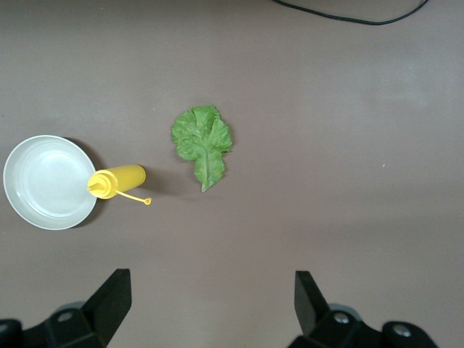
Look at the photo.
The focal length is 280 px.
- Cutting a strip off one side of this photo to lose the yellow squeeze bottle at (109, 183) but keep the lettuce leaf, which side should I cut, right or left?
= left
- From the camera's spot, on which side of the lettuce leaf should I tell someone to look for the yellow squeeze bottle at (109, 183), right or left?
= left
